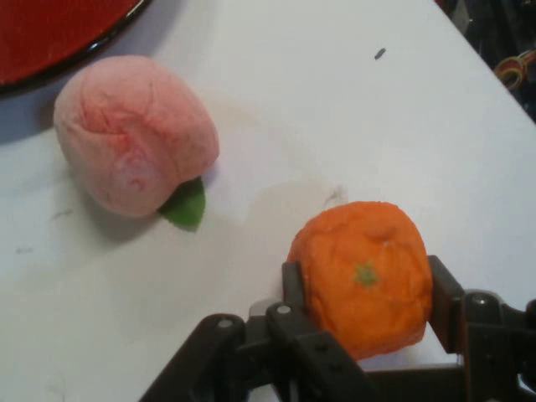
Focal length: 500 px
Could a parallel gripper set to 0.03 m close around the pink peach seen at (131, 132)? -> No.
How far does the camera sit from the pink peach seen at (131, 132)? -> Somewhere near 0.209 m.
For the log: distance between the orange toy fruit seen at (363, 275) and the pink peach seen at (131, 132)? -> About 0.112 m.
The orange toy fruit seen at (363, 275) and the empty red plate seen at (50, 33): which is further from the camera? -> The farther one is the empty red plate.
